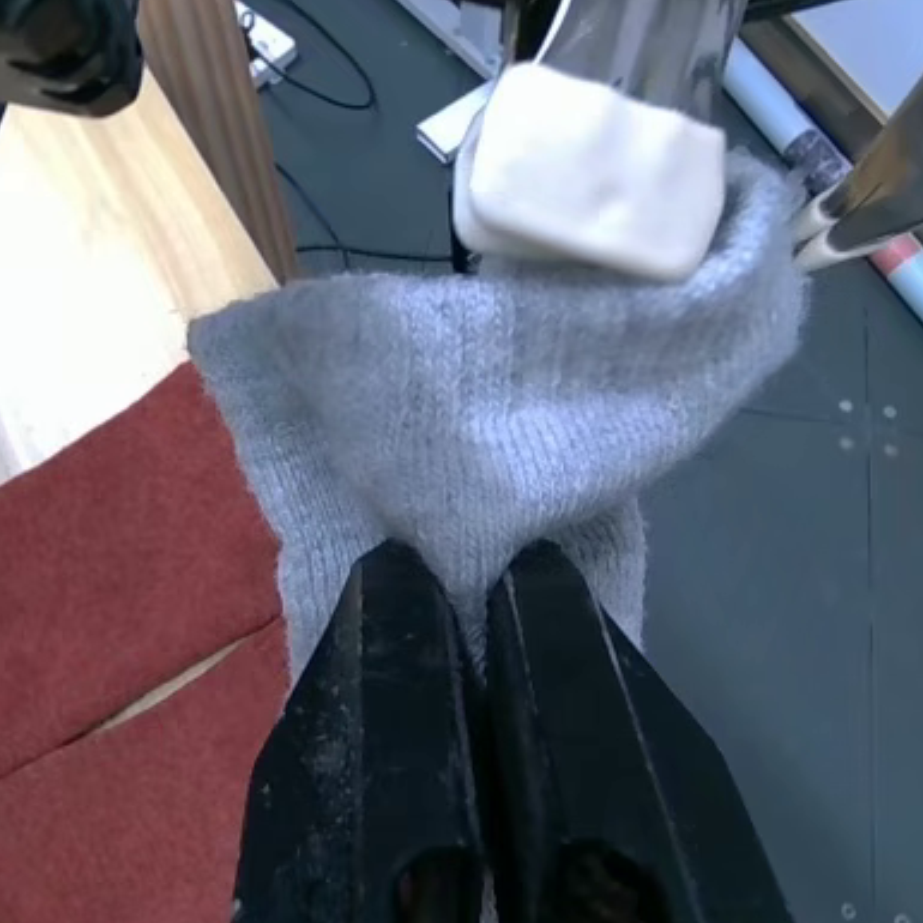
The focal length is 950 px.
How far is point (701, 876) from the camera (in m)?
0.057
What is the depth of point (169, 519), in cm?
27.5
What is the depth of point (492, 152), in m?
0.068
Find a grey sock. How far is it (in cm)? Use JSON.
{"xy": [502, 425], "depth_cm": 8.2}
